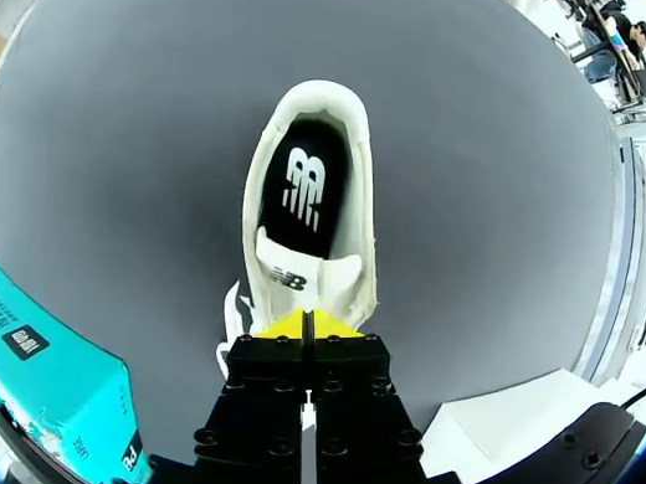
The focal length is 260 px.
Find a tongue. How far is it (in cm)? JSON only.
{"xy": [313, 283], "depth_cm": 12.4}
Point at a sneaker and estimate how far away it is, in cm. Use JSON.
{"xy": [307, 202], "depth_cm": 19.5}
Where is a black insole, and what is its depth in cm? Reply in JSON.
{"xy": [309, 163], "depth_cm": 19.4}
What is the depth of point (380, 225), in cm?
23.9
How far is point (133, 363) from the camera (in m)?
0.215
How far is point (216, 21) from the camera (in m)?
0.227
